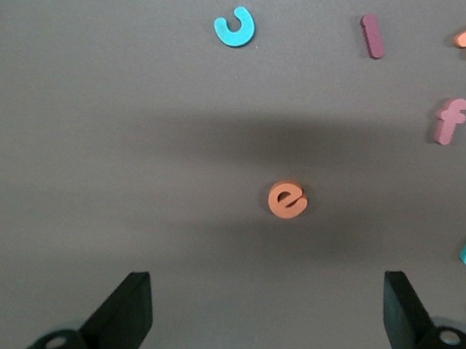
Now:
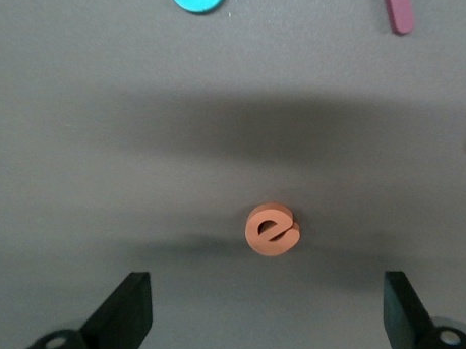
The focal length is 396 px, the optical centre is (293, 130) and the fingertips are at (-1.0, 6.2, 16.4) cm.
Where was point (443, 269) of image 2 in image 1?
[412, 230]
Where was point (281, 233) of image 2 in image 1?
[294, 201]
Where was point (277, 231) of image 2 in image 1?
[291, 199]
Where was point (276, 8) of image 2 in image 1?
[288, 42]
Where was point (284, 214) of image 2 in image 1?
[296, 187]
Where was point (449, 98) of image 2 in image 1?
[412, 102]
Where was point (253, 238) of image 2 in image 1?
[274, 205]
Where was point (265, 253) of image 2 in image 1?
[282, 216]
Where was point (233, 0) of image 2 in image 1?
[259, 37]
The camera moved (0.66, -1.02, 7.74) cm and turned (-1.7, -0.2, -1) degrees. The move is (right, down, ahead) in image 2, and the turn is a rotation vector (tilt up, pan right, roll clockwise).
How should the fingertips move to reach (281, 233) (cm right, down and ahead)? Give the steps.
Same point in image 1: (294, 201)
Lens distortion: small
Corrected for the turn = (294, 201) rotated by (1.7, 0.2, 1) degrees = (294, 189)
Shift in y = 189 - 233 = -44 px
Pixels from centre = 189 - 130 = 59 px
Depth = (focal length * move down - pixels from centre * move ahead) / shift = (396 * (-1.02) - 59 * 7.74) / (-44) = (-403.92 - 456.66) / (-44) = -860.58 / (-44) = 19.6 cm
Right of the camera = (x - centre x) * depth / focal length = (281 - 293) * 19.6 / 396 = -0.6 cm
Down from the camera = (y - centre y) * depth / focal length = (233 - 130) * 19.6 / 396 = 5.1 cm
Offset = (right, down, depth) - fingertips = (-0.6, 5.1, 19.6) - (-1.0, 6.2, 16.4) = (0.4, -1.1, 3.2) cm
If I closed now, would that point be between the fingertips? no
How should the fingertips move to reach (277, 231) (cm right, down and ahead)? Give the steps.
Same point in image 1: (291, 199)
Lens distortion: small
Corrected for the turn = (291, 199) rotated by (1.7, 0.2, 1) degrees = (291, 187)
Shift in y = 187 - 231 = -44 px
Pixels from centre = 187 - 130 = 57 px
Depth = (focal length * move down - pixels from centre * move ahead) / shift = (396 * (-1.02) - 57 * 7.74) / (-44) = (-403.92 - 441.18) / (-44) = -845.1 / (-44) = 19.2 cm
Right of the camera = (x - centre x) * depth / focal length = (277 - 293) * 19.2 / 396 = -0.8 cm
Down from the camera = (y - centre y) * depth / focal length = (231 - 130) * 19.2 / 396 = 4.9 cm
Offset = (right, down, depth) - fingertips = (-0.8, 4.9, 19.2) - (-1.0, 6.2, 16.4) = (0.2, -1.3, 2.8) cm
If I closed now, would that point be between the fingertips? no
